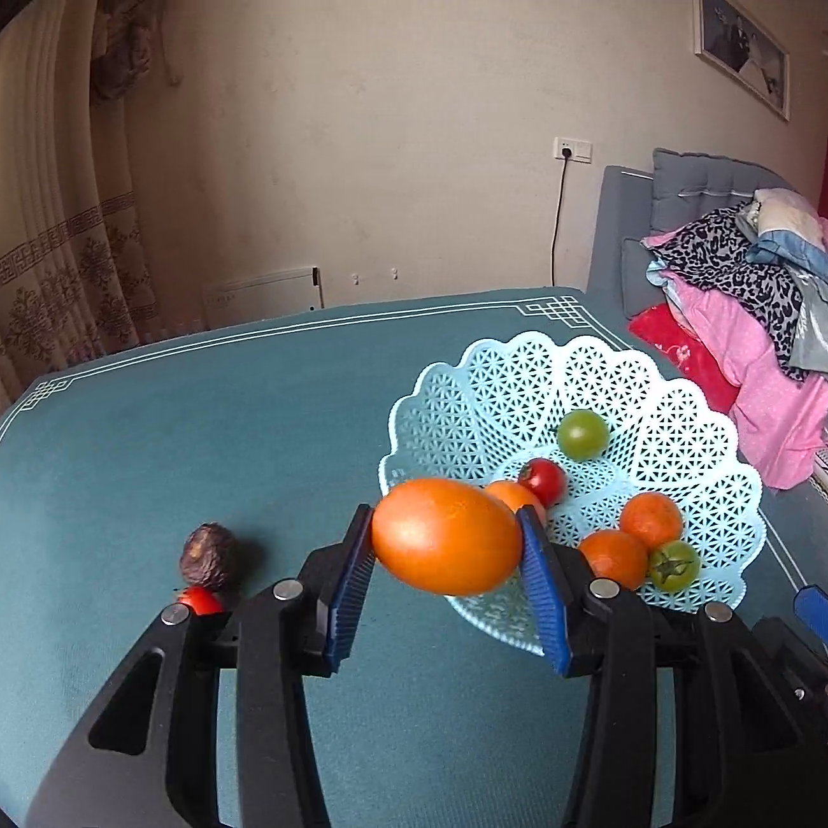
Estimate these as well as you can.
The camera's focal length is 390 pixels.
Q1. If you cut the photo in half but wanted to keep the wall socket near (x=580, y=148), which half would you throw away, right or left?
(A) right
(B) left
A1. (B)

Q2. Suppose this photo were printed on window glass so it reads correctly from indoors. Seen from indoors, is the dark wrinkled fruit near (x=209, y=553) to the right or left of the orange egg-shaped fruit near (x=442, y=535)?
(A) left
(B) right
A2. (A)

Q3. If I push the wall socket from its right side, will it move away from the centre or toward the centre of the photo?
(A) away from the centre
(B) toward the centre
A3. (B)

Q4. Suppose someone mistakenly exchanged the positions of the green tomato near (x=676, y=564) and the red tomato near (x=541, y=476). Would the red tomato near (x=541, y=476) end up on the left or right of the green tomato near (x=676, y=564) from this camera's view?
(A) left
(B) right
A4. (B)

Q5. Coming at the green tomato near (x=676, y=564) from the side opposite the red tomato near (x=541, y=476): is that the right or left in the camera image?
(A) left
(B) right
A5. (B)

